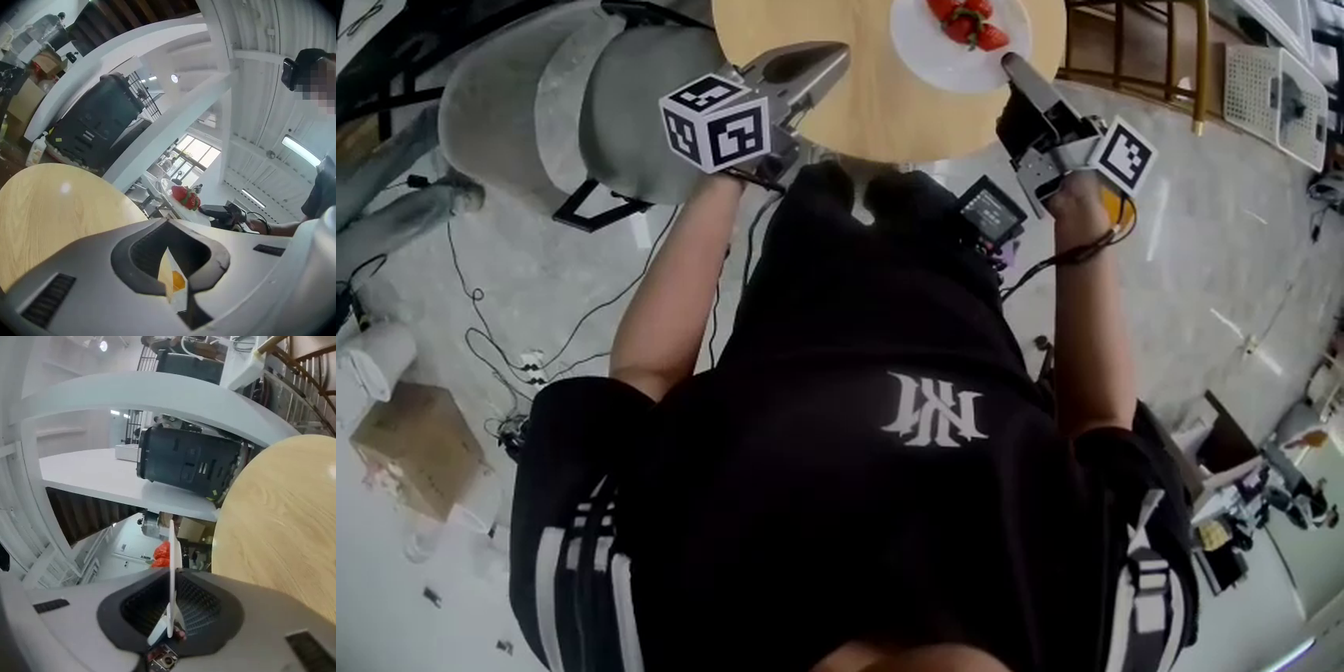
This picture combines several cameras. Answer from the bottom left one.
How much distance separates the camera from the spot at pixel (104, 511) (metres)? A rough figure will do. Just the number.
2.32

Estimate the camera's range to the spot at pixel (216, 411). Use metres. A rough figure will do. Just the number.
0.51

Which is farther out, the spot at pixel (81, 499) or the spot at pixel (157, 467)?
spot at pixel (81, 499)

Distance of the spot at pixel (230, 561) from the lens (metres)? A rough figure will do. Just the number.
0.35

